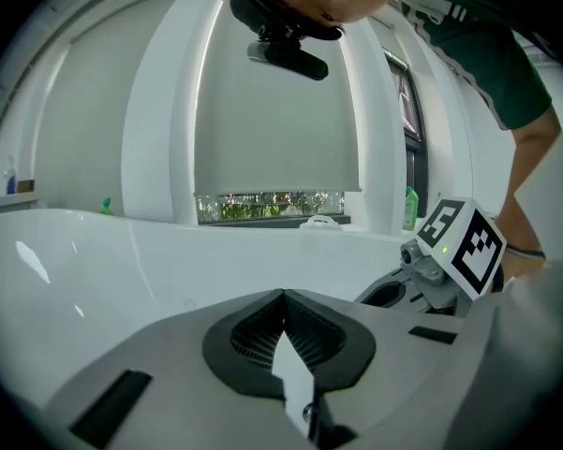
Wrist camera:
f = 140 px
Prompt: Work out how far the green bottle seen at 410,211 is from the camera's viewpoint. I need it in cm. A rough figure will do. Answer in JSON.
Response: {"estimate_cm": 57}

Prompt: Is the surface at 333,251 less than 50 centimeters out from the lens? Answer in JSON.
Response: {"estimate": true}

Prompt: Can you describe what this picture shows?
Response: A fisheye view over a gripper's black jaws shows a white bathtub, a window with a mostly lowered blind, and a person in a green sleeve beside another gripper with black-and-white markers.

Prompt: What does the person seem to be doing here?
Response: Someone seems to be using hand-held grippers at a bathtub, perhaps to clean it.

